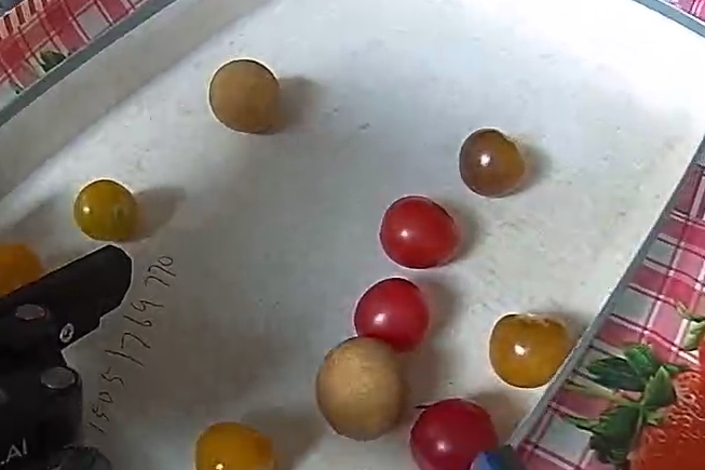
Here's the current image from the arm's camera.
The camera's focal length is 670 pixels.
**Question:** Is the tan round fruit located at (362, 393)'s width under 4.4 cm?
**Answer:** yes

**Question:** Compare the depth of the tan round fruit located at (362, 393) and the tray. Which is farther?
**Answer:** tray

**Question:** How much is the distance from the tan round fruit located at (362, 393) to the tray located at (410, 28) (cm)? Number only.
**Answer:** 18.0

